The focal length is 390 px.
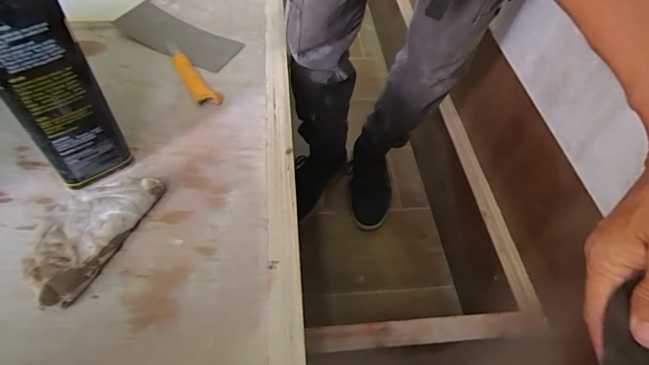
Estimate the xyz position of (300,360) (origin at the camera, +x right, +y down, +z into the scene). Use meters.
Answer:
(-0.022, 0.165, 0.357)

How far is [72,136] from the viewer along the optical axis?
17.56 inches

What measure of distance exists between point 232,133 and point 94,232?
231 millimetres

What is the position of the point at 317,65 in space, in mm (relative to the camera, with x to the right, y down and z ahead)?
(-11, -191, 634)

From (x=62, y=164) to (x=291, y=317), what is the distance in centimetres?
33.5

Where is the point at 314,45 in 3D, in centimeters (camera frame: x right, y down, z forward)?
(-1.7, -21.8, 61.3)

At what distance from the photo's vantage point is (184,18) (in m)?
0.756

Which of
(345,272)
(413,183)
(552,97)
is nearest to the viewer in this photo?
(552,97)

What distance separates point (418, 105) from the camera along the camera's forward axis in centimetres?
73.2

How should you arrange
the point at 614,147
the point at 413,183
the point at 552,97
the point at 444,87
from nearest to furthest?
1. the point at 614,147
2. the point at 552,97
3. the point at 444,87
4. the point at 413,183

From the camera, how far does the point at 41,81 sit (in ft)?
1.283

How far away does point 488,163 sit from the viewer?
75.2 cm

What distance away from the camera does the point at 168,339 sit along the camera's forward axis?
0.407 m

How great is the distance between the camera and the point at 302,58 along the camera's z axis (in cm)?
62.6

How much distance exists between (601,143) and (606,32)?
10.89 inches

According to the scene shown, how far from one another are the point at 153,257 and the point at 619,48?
0.474 metres

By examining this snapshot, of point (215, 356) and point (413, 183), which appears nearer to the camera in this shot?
point (215, 356)

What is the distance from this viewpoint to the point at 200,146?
1.863 feet

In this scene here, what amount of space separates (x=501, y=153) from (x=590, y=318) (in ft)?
1.751

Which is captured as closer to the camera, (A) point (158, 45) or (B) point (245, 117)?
(B) point (245, 117)

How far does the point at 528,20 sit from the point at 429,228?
49.6cm

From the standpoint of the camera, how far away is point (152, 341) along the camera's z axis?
1.322ft

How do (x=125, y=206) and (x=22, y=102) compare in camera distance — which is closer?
(x=22, y=102)
